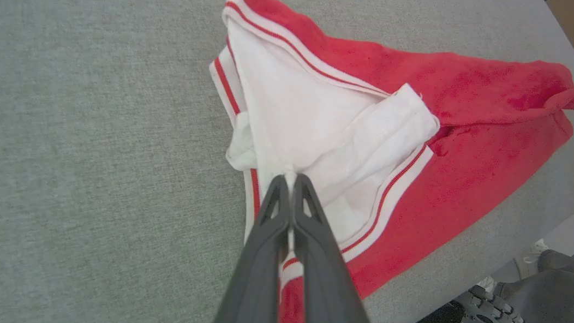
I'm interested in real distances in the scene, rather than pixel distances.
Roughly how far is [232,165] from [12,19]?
14.4cm

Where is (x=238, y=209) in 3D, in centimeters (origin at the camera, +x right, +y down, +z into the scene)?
(-2.8, 2.7, 16.0)

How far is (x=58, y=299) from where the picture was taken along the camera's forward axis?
0.128 m

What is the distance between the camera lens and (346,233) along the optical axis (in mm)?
168

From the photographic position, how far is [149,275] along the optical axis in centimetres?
14.1

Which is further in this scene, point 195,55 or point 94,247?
point 195,55

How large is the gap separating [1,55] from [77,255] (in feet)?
0.366

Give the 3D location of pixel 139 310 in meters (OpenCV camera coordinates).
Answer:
(-0.072, 0.073, 0.138)

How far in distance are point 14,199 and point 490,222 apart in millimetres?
342

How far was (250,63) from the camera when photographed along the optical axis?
146mm

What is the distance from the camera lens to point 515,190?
26.6 centimetres

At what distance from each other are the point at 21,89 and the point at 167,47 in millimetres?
75

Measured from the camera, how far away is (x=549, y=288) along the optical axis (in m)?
0.514

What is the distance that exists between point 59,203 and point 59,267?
3.0 centimetres

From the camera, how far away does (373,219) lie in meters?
0.178

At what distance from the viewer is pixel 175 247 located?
14.7 cm

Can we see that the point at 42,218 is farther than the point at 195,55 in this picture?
No

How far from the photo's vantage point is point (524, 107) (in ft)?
0.867

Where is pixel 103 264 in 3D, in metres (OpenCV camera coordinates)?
(-0.088, 0.050, 0.135)

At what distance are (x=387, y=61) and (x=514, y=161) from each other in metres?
0.171
